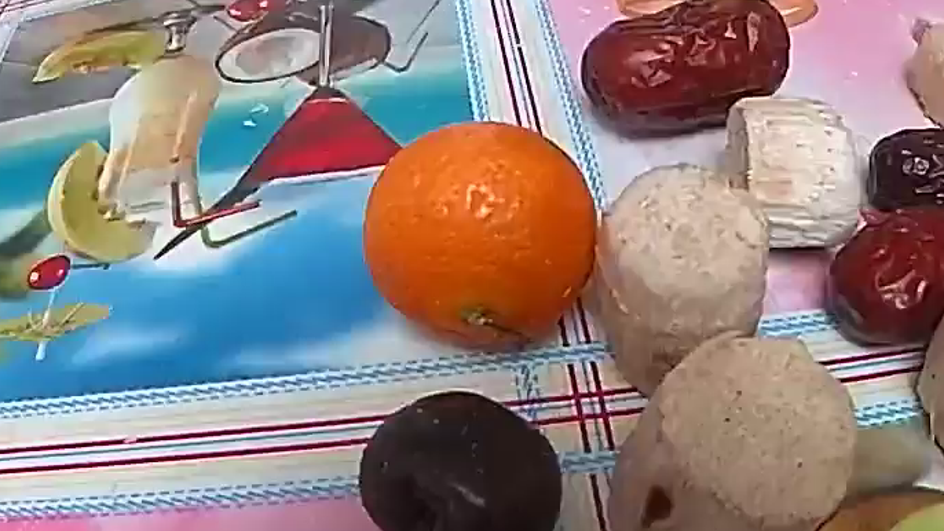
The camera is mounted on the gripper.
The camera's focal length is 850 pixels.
What's the grasp width for the orange near [478, 235]? No need to be exact.
0.03 m.
